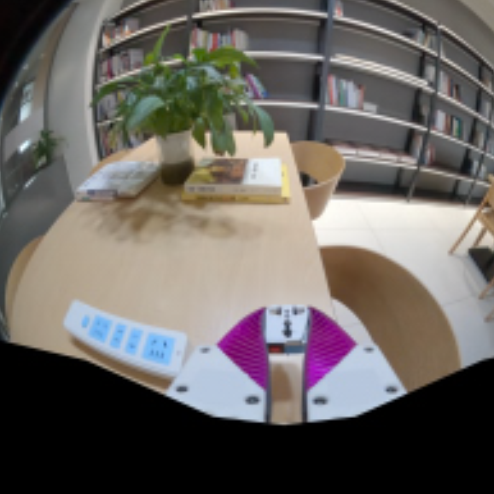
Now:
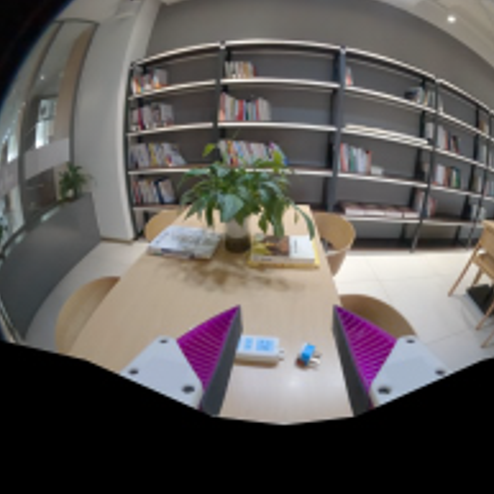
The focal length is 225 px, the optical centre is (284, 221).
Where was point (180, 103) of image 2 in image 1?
[151, 46]
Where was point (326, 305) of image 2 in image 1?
[294, 261]
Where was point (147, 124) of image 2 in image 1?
[116, 72]
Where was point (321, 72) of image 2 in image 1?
[307, 5]
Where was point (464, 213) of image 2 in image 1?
[464, 167]
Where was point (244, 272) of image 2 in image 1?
[174, 211]
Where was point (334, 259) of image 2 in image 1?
[313, 195]
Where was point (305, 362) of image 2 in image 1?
hidden
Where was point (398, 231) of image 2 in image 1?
[392, 177]
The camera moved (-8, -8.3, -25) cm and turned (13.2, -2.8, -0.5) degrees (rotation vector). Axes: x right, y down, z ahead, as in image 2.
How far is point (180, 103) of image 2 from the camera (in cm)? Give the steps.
Same point in image 1: (151, 46)
Lens distortion: too large to triangulate
Depth: about 194.6 cm
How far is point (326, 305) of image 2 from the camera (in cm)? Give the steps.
Same point in image 1: (294, 261)
Lens distortion: too large to triangulate
Depth: about 55.1 cm
